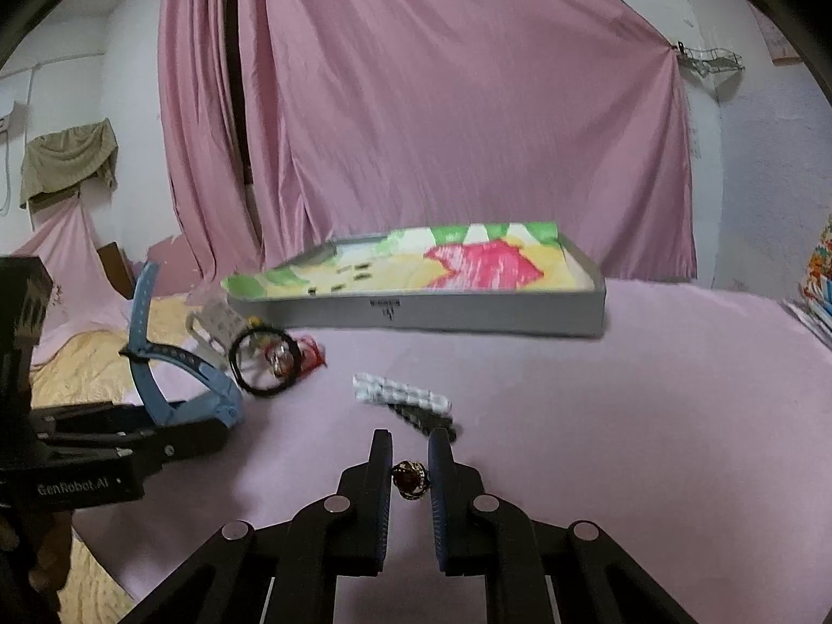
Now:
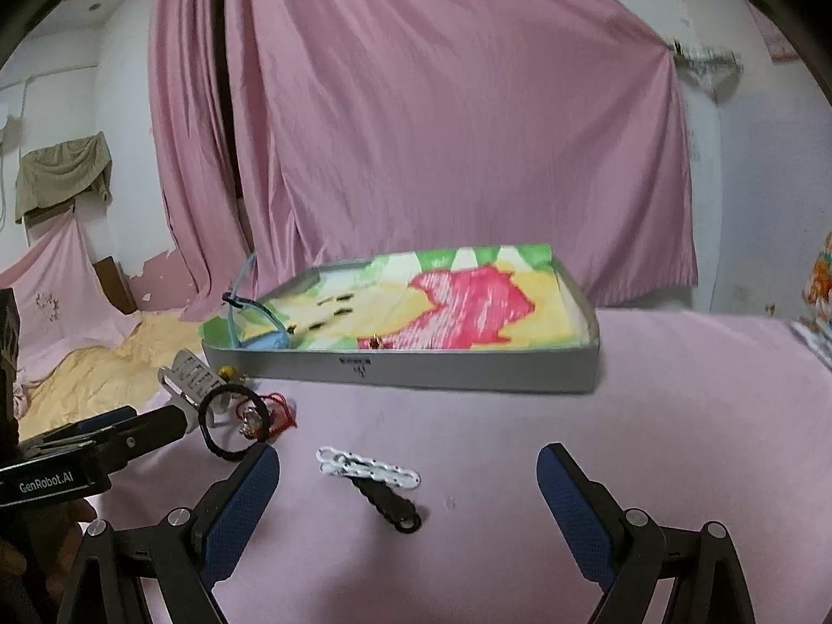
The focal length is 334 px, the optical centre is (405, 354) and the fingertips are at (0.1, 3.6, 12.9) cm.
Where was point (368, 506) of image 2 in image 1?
[405, 425]
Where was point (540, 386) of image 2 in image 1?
[554, 328]
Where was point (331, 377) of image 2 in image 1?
[359, 322]
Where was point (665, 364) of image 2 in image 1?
[666, 322]
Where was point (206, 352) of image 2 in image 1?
[231, 307]
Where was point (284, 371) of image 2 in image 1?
[311, 319]
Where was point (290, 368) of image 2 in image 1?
[319, 314]
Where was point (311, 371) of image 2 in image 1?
[340, 316]
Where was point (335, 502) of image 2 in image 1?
[372, 421]
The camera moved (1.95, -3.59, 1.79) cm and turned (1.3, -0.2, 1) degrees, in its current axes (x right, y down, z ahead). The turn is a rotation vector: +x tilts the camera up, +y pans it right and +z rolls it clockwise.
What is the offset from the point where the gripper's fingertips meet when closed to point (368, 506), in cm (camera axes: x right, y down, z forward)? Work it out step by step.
In image 1: (405, 425)
Lens distortion: too large to triangulate
Depth ≈ 15.8 cm
Right of the camera ≈ -1.9 cm
Down from the camera ≈ 7.8 cm
Offset = (right, down, depth) − fingertips = (-1.9, 7.8, 15.8) − (0.1, 3.6, 12.9) = (-2.0, 4.2, 2.9) cm
Between the fingers? no
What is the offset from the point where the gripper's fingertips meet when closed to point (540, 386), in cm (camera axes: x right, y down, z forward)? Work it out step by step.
In image 1: (554, 328)
Lens distortion: too large to triangulate
Depth ≈ 20.5 cm
Right of the camera ≈ 8.8 cm
Down from the camera ≈ 2.1 cm
Offset = (right, down, depth) − fingertips = (8.8, 2.1, 20.5) − (0.1, 3.6, 12.9) = (8.7, -1.5, 7.6) cm
Between the fingers? no
